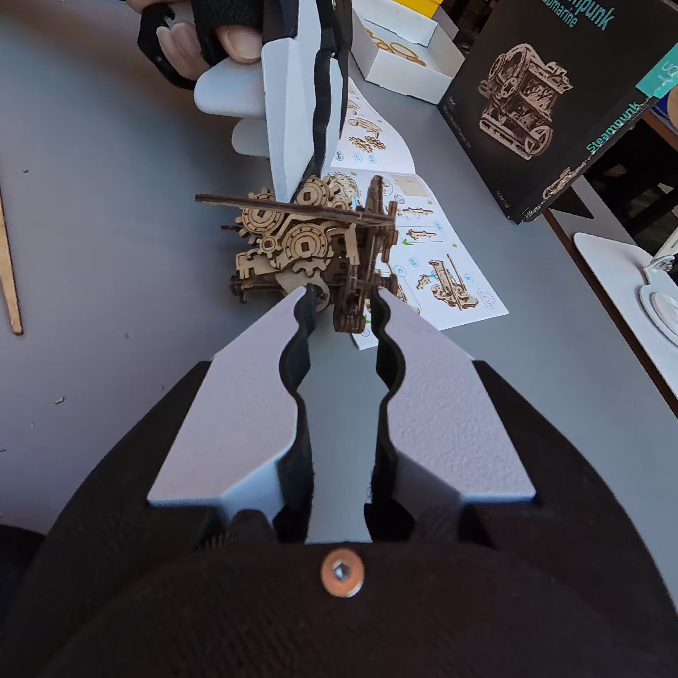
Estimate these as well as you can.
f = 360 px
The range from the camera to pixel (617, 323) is 0.335 metres.
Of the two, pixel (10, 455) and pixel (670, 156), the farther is pixel (670, 156).
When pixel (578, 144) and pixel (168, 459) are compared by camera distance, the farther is pixel (578, 144).
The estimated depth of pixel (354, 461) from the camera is 0.172 metres.
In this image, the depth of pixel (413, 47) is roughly 0.507 metres.
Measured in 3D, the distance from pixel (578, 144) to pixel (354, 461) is 0.311 metres.
